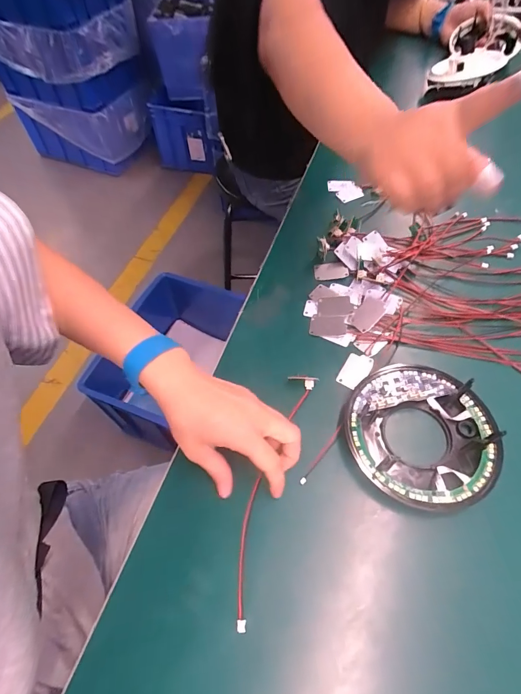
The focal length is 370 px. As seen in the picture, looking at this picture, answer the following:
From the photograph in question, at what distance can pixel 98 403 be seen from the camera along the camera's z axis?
1025 millimetres

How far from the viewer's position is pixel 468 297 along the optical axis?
1.387 ft

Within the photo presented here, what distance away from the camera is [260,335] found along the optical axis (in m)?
0.40

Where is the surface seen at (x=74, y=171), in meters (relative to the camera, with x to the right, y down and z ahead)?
(-0.918, -0.866, 1.803)

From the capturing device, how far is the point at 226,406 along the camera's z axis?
29.4 cm

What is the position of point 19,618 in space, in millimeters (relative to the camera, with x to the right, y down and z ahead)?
(-145, 164, 220)

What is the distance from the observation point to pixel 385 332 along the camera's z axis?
39.7 cm

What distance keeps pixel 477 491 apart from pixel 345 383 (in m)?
0.14

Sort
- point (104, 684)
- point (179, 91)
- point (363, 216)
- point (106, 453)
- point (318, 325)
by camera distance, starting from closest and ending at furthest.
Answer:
1. point (104, 684)
2. point (318, 325)
3. point (363, 216)
4. point (106, 453)
5. point (179, 91)

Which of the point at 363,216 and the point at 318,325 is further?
the point at 363,216

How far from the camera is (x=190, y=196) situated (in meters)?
1.51

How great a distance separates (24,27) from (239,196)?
115.4cm

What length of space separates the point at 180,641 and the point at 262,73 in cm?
94.6

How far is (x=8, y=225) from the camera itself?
0.834 feet

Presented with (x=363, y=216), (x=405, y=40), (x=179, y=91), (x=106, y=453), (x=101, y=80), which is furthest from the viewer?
(x=179, y=91)

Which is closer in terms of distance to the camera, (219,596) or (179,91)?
(219,596)

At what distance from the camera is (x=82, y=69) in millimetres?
1383

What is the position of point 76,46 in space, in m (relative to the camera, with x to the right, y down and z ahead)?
(-0.677, -1.107, 1.345)

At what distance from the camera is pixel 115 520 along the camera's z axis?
0.46 meters

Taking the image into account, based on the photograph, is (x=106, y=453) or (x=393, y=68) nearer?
(x=393, y=68)

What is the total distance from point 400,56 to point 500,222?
23.96 inches

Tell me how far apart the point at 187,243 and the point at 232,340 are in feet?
4.42

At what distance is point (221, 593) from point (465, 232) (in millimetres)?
496
